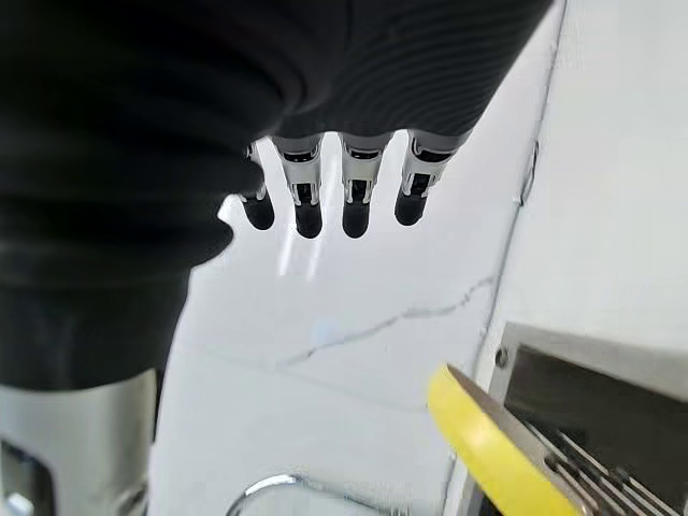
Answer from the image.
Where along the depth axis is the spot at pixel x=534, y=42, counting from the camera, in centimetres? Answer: 56.1
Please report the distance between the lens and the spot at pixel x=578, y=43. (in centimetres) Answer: 54.1
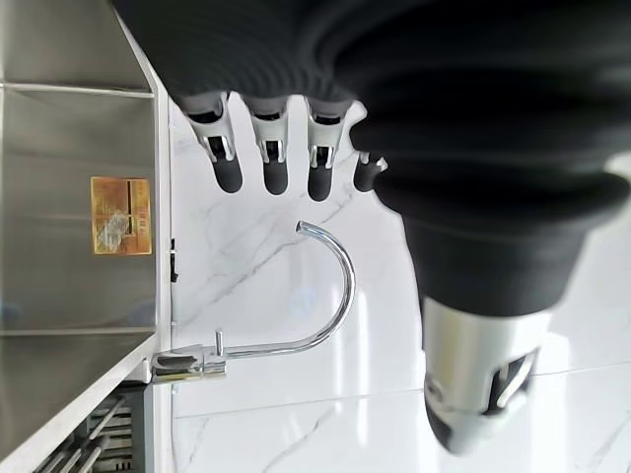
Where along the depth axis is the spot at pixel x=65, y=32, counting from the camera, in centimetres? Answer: 37.6
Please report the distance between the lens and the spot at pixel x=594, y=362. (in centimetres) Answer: 71.2
